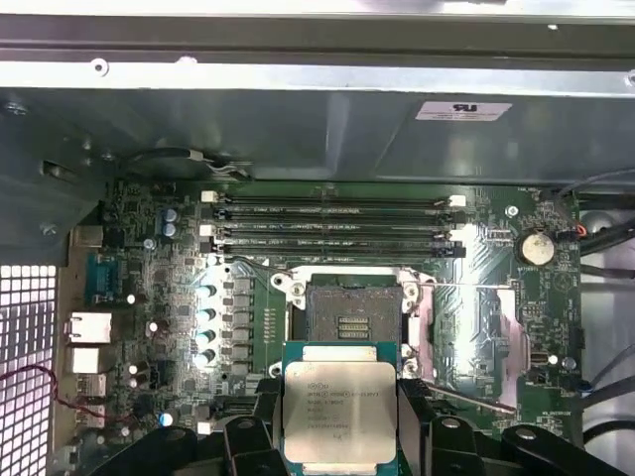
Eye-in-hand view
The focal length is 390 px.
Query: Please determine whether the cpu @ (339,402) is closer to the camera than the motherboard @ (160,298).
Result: Yes
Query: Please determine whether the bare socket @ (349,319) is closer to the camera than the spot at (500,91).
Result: No
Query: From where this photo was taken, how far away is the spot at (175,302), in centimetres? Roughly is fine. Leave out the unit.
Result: 25
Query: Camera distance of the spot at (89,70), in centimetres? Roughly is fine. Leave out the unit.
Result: 10
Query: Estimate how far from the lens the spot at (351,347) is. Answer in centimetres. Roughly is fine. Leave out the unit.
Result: 15
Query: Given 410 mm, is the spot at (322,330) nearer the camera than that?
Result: Yes
